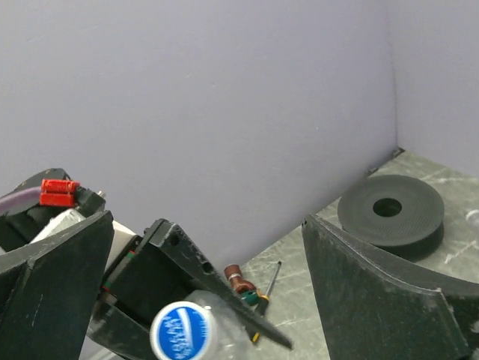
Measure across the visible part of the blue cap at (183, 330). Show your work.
Physical span ≈ 3.1 cm
Endpoints: (150, 330), (215, 330)
Span in the image = 215 − 150 = 65 px
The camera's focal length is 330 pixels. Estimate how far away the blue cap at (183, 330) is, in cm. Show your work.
Distance = focal length × physical span ÷ span in the image = 330 × 3.1 ÷ 65 = 15.7 cm
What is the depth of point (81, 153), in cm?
57.2
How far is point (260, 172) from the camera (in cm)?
74.0
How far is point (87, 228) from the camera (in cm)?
12.3
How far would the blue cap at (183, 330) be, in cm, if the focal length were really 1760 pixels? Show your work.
Distance = focal length × physical span ÷ span in the image = 1760 × 3.1 ÷ 65 = 83.9 cm
